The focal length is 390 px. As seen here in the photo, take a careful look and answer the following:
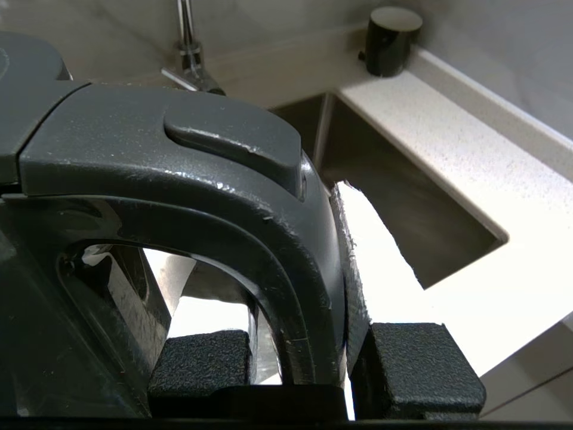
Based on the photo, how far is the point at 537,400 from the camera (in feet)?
1.91

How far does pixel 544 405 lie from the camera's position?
1.887 feet

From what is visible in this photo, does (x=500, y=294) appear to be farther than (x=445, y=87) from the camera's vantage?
No

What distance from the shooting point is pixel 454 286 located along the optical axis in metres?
0.47

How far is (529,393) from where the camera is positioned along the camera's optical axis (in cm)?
59.2

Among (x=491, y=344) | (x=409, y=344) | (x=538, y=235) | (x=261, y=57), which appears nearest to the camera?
(x=409, y=344)

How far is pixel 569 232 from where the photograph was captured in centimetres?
53.3

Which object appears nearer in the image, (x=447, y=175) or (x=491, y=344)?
(x=491, y=344)

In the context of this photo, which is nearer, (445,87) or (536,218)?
(536,218)

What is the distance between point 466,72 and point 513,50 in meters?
0.08

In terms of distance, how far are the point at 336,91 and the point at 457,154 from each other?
23.4 cm

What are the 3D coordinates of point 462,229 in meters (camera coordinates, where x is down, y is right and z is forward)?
(0.021, 0.248, 0.568)

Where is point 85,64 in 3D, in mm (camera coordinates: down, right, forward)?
(-213, -286, 531)

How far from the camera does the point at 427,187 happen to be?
1.962 feet

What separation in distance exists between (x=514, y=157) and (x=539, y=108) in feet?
0.25

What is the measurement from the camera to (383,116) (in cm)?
65.6

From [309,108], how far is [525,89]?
1.087 feet

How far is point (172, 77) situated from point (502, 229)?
1.686 ft

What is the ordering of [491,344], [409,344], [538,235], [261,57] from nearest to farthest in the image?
[409,344]
[491,344]
[538,235]
[261,57]

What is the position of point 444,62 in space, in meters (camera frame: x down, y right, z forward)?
(-0.266, 0.273, 0.698)

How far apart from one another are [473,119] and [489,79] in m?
0.06

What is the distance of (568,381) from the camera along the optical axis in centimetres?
51.8

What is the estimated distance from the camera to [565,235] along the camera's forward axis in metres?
0.53
